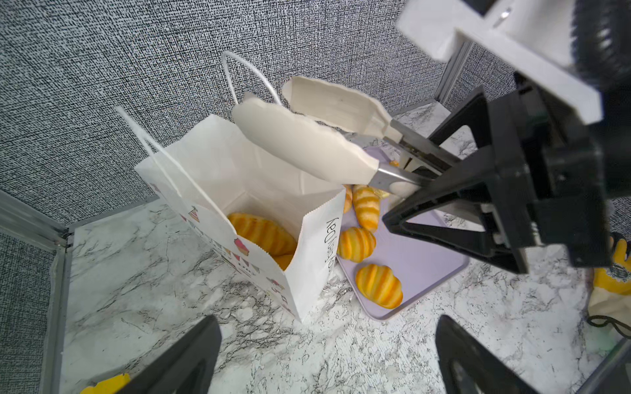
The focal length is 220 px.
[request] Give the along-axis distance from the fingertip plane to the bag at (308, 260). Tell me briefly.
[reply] 14.6 centimetres in the pointing direction.
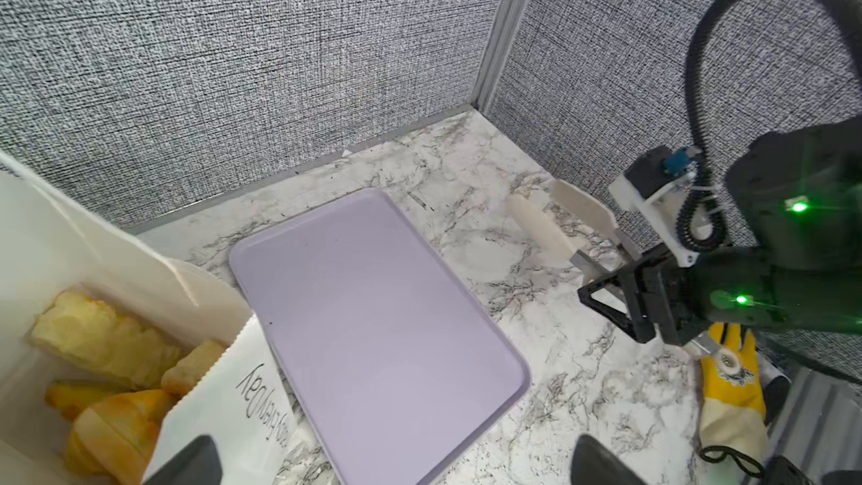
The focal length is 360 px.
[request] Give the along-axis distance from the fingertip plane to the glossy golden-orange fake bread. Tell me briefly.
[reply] 7.9 centimetres in the pointing direction.
